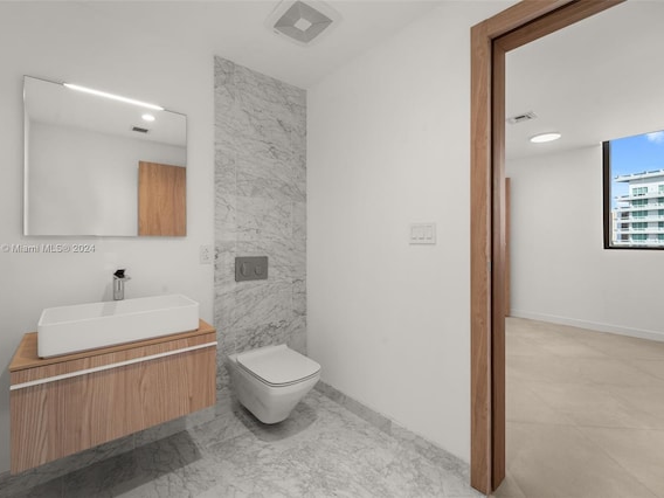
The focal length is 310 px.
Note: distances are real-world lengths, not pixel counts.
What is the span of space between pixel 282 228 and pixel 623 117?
3.56 m

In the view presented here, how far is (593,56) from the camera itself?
217 centimetres

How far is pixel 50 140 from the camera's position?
4.96 feet

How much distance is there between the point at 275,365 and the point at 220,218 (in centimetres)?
103

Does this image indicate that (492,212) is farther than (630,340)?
No

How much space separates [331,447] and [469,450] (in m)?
0.73

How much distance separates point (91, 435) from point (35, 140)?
139 centimetres

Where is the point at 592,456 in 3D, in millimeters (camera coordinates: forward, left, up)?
(1751, -1402, -1123)

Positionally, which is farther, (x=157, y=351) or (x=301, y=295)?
(x=301, y=295)

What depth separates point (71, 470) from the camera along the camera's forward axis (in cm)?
152

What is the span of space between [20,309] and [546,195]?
565cm

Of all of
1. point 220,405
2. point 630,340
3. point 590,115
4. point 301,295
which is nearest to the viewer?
point 220,405

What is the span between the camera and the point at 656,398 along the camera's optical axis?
7.94ft

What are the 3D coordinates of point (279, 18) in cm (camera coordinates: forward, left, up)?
(171, 29, 127)

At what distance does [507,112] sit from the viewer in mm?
3114

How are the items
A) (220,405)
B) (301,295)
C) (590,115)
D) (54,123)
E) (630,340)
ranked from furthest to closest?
(630,340)
(590,115)
(301,295)
(220,405)
(54,123)

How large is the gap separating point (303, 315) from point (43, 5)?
7.79 ft

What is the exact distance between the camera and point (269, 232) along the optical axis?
2353 millimetres

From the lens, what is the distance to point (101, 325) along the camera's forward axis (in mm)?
1255

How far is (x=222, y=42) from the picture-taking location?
1939mm

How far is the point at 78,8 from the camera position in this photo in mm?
1577

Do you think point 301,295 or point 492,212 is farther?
point 301,295

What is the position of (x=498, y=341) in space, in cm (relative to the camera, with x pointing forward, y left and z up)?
(150, -78, -44)
